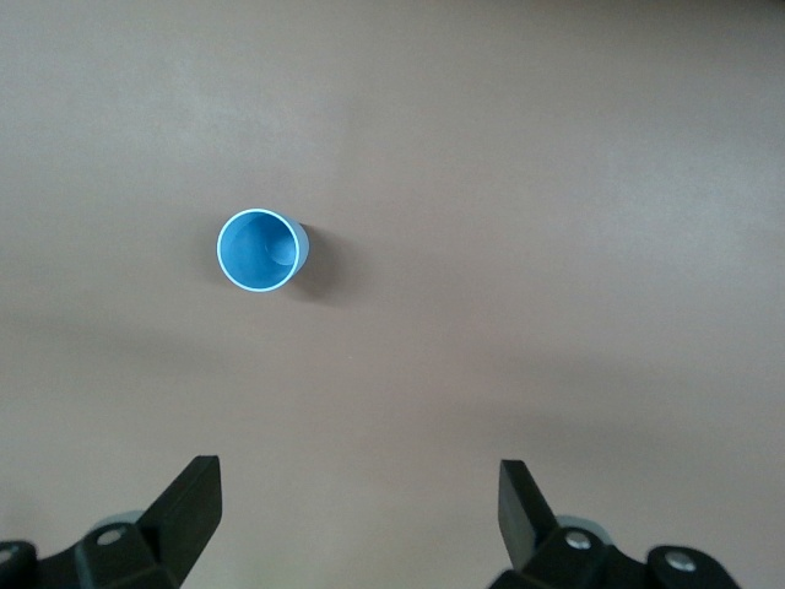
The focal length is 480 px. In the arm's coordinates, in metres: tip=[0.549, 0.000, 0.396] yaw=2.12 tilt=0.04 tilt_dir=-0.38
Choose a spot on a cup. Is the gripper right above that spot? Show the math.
Cup: pixel (263, 244)
Going straight down, the gripper lands at: (394, 299)
Offset right in the image ≈ -0.150 m
Offset up in the image ≈ 0.065 m
Image right, in the arm's axes = (cos(yaw), sin(yaw)) = (cos(2.12), sin(2.12)) = (-0.522, 0.853)
Image up, in the arm's axes = (-sin(yaw), cos(yaw)) = (-0.853, -0.522)
Move = offset right × image right + offset up × image up = -0.150 × (-0.522, 0.853) + 0.065 × (-0.853, -0.522) = (0.023, -0.162) m
New position = tip + move = (0.549, 0.000) + (0.023, -0.162) = (0.572, -0.162) m
Distance to move = √(0.023² + (-0.162)²) = 0.164 m
Lined up (within 0.02 m)? 0.164 ≥ 0.02, so no
